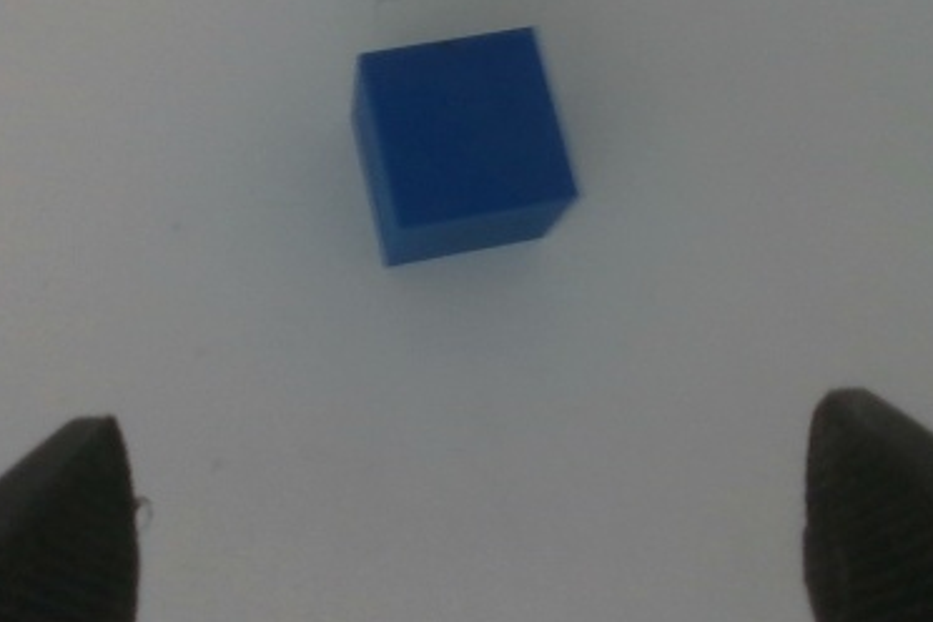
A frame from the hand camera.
Distance, please: fingertips to the blue cube at [465, 144].
7.6 inches
